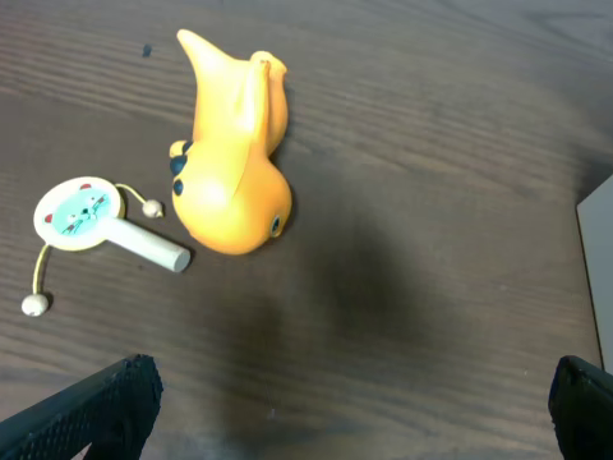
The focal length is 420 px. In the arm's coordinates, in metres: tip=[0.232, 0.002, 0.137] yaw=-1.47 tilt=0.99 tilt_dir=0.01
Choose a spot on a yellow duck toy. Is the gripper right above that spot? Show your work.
Yellow duck toy: pixel (231, 187)
Going straight down, the gripper lands at: (304, 430)
Gap right in the image ≈ -0.049 m
Gap up in the image ≈ 0.111 m
Image right, in the arm's axes = (cos(yaw), sin(yaw)) = (cos(-1.47), sin(-1.47)) = (0.101, -0.995)
Image up, in the arm's axes = (-sin(yaw), cos(yaw)) = (0.995, 0.101)
Move = gap right × image right + gap up × image up = -0.049 × (0.101, -0.995) + 0.111 × (0.995, 0.101) = (0.105, 0.060) m
Goal = tip + move = (0.232, 0.002) + (0.105, 0.060) = (0.337, 0.062) m
Length of the move = √(0.105² + 0.060²) = 0.121 m
Lined up (within 0.02 m)? 0.121 ≥ 0.02, so no
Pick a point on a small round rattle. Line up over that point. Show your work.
Small round rattle: pixel (81, 210)
Going straight down, the gripper lands at: (304, 430)
Gap right in the image ≈ -0.149 m
Gap up in the image ≈ 0.121 m
Image right, in the arm's axes = (cos(yaw), sin(yaw)) = (cos(-1.47), sin(-1.47)) = (0.101, -0.995)
Image up, in the arm's axes = (-sin(yaw), cos(yaw)) = (0.995, 0.101)
Move = gap right × image right + gap up × image up = -0.149 × (0.101, -0.995) + 0.121 × (0.995, 0.101) = (0.105, 0.160) m
Goal = tip + move = (0.232, 0.002) + (0.105, 0.160) = (0.337, 0.162) m
Length of the move = √(0.105² + 0.160²) = 0.191 m
Lined up before the move (within 0.02 m)? 0.191 ≥ 0.02, so no
